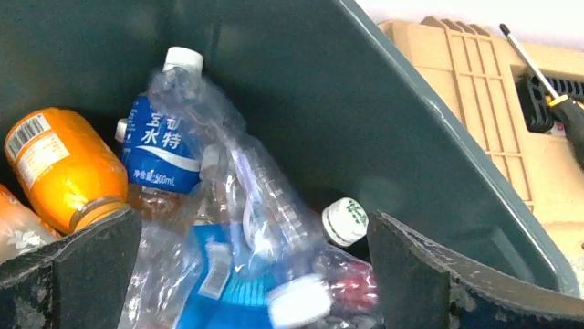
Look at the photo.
To slip past the bin at column 24, row 31 without contact, should the gripper travel along the right or left part of the frame? right
Measuring x from the photo's centre, increasing to the left, is the bin at column 24, row 31's horizontal error negative or positive? positive
